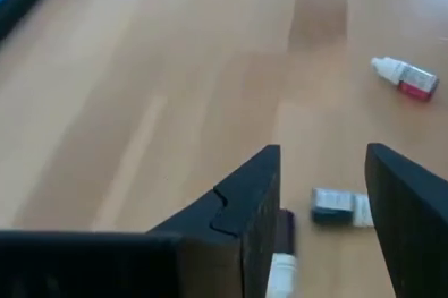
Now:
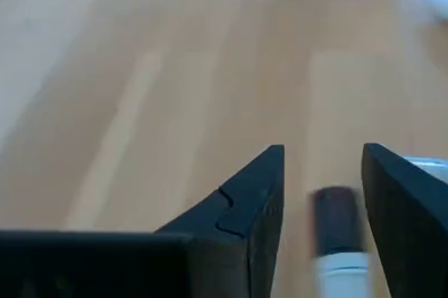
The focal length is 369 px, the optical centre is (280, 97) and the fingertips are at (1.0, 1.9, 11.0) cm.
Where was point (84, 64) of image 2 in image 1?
[106, 103]
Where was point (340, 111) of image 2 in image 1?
[297, 150]
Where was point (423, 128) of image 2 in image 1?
[354, 166]
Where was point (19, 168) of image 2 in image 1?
[57, 187]
